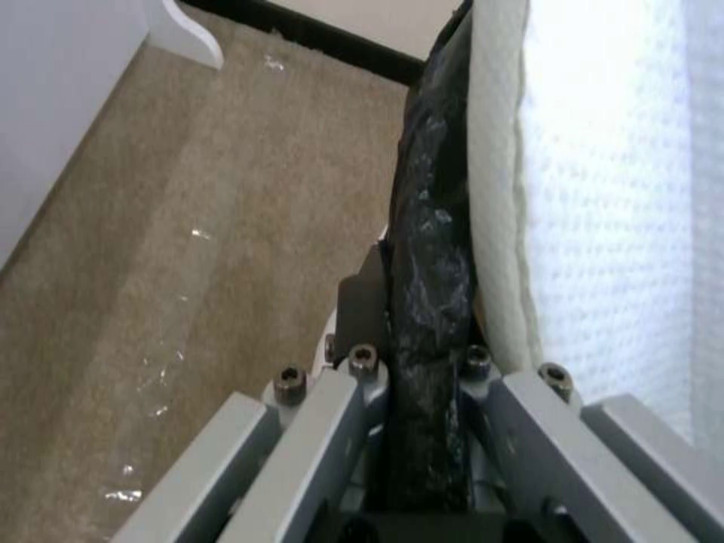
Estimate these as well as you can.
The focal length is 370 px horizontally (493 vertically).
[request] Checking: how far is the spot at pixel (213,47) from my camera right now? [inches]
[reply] 27.1
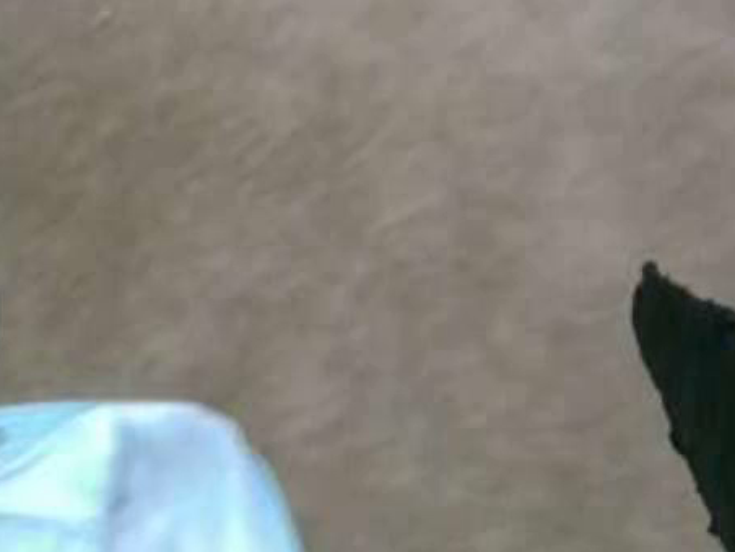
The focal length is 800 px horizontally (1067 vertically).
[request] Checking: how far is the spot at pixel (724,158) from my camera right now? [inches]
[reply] 14.9
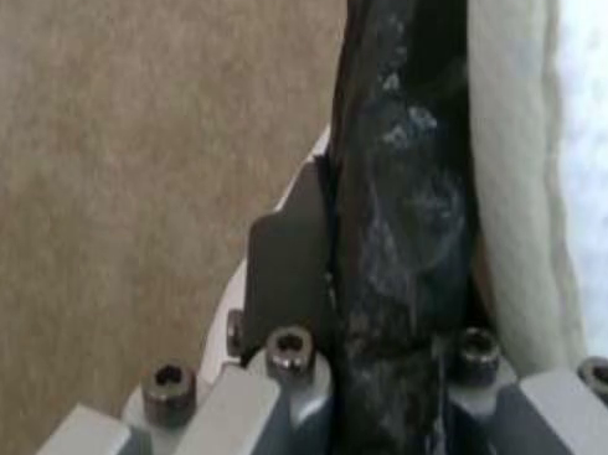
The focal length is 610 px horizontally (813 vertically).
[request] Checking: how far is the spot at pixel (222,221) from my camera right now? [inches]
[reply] 23.1
